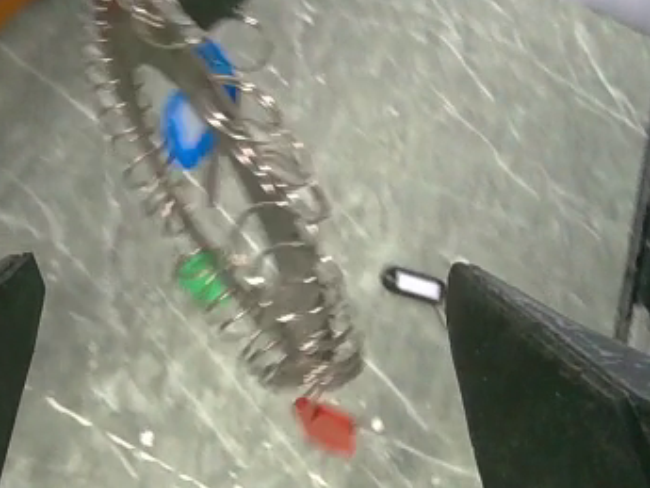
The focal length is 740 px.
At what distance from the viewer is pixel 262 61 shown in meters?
0.614

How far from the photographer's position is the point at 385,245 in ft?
1.800

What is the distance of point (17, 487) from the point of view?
15.82 inches

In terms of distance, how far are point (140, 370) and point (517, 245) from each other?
298mm

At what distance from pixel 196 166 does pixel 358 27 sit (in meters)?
0.519

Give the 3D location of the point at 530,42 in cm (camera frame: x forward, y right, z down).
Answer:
(71.9, 19.6, -19.5)

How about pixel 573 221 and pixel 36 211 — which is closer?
pixel 36 211

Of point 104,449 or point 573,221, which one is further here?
point 573,221

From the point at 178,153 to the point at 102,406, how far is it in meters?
0.294

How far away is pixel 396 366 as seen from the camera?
19.71 inches

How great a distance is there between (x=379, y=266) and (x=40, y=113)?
277 mm

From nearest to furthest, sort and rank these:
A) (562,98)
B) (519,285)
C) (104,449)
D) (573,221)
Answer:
(104,449)
(519,285)
(573,221)
(562,98)

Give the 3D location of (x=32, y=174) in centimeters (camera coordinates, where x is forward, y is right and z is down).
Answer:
(50.4, -20.7, -4.9)

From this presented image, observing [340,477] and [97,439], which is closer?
[97,439]

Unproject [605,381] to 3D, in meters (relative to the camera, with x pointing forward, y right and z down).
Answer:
(0.092, 0.033, 0.016)

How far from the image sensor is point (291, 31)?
25.38 inches

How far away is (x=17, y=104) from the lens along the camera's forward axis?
1.745 feet

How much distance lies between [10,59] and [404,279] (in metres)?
0.348

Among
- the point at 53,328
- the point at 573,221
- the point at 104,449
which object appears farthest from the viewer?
the point at 573,221

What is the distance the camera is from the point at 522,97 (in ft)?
2.204

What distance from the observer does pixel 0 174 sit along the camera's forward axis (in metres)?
0.498

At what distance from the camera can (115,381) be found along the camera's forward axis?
446mm

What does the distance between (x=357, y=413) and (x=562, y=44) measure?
1.461 feet
